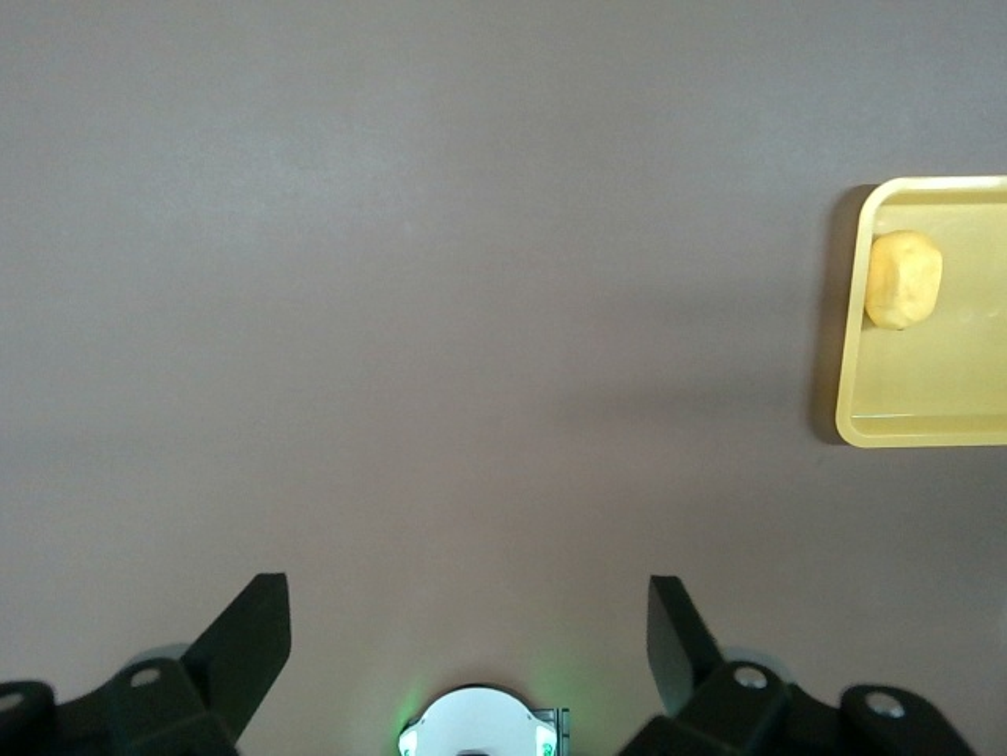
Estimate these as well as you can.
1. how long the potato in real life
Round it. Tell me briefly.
The actual length of the potato is close to 4 in.
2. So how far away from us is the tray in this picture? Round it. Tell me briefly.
The range from the camera to the tray is 24 in.
